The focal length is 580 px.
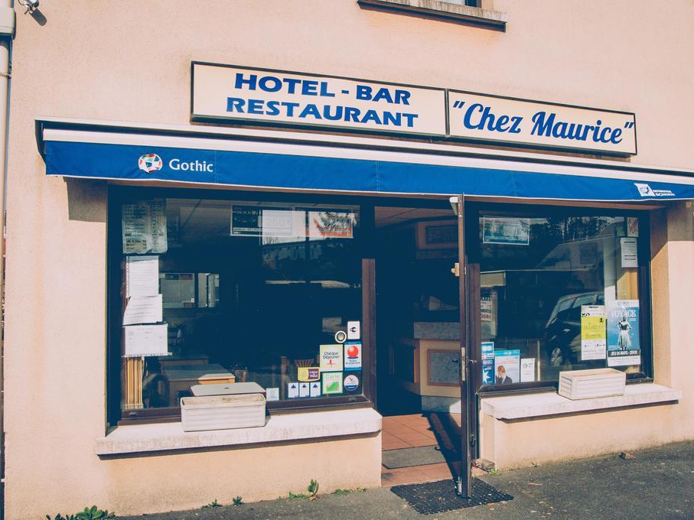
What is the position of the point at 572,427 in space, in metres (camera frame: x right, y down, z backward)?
(2.49, 1.84, -6.32)

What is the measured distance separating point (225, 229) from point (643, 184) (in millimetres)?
4534

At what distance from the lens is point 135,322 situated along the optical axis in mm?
5137

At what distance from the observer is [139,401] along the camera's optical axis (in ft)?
16.9

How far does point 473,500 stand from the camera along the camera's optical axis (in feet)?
17.1

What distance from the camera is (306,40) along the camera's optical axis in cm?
550

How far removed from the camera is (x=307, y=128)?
17.8 feet

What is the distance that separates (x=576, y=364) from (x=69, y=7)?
6422 millimetres

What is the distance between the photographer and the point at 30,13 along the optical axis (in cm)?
472

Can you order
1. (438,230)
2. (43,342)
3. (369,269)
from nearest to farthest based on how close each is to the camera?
1. (43,342)
2. (369,269)
3. (438,230)

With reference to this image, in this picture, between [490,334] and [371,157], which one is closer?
[371,157]

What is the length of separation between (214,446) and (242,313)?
1.23 metres

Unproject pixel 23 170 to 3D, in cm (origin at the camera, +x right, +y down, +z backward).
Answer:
(-259, -72, -468)

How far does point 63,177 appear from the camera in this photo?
15.0 ft

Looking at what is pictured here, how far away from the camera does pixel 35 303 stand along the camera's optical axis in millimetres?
4662

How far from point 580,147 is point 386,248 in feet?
12.5

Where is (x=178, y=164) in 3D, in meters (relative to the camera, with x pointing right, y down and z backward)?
(-1.36, -0.77, -4.70)

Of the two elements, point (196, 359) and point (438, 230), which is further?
point (438, 230)

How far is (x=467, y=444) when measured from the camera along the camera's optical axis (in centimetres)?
515

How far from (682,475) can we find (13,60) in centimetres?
736

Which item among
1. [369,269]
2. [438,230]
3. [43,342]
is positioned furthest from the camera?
[438,230]

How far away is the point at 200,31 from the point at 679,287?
244 inches

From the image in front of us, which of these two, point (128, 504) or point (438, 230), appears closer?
point (128, 504)
